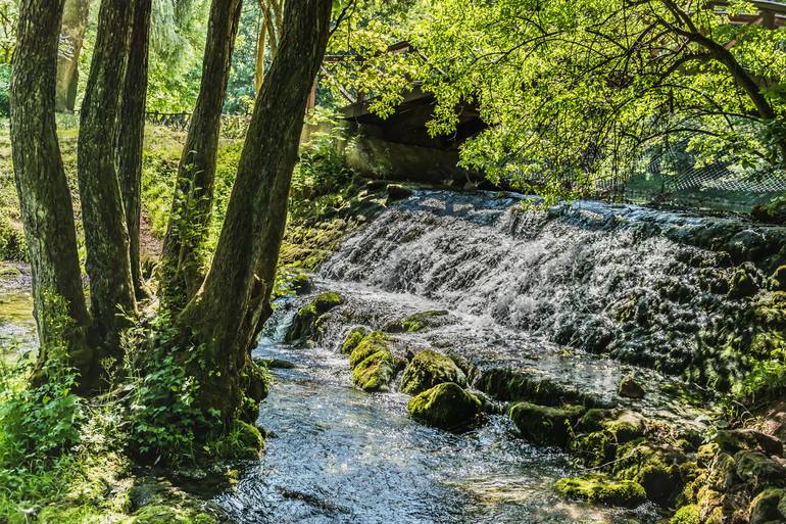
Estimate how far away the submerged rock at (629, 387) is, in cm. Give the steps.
Edge pixels: (617, 391), (645, 391)
True span ~ 28.4 cm
Span in pixels = 645 - 617 = 28 px
Focal length ~ 630 px
Depth = focal length * true span / span in pixels = 630 * 28.4 / 28 = 639.0 cm
